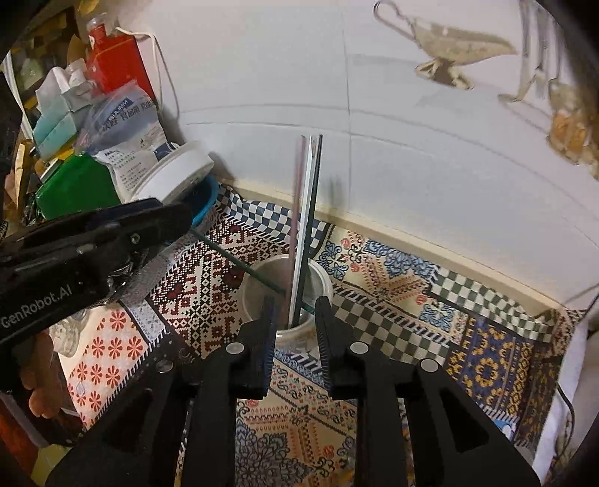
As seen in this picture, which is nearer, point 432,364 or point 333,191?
point 432,364

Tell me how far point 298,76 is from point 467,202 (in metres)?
0.245

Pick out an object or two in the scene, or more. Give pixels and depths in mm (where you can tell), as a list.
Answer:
- round white cup (262, 292)
- flat white stick (305, 220): 217 mm
- patchwork-patterned cloth (379, 277): 311 mm
- thin green stick (232, 259)

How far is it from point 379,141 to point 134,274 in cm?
43.1

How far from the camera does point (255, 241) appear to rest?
1.286 feet

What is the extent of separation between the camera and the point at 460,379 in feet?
0.653

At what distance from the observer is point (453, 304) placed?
10.41 inches

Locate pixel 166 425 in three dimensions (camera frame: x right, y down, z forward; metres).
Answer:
(-0.037, 0.051, 0.045)

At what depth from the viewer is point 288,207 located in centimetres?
39.3

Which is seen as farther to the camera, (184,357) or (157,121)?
(157,121)

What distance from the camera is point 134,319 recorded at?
32.4 cm

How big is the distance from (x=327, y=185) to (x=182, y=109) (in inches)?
12.66

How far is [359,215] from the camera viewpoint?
0.335 m

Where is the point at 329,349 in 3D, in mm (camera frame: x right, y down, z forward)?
(14, 39, 82)

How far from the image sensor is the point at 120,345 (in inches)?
11.46

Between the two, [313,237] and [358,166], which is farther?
[313,237]

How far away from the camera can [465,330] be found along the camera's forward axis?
237 millimetres

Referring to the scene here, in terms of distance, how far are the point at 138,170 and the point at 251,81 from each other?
226 mm
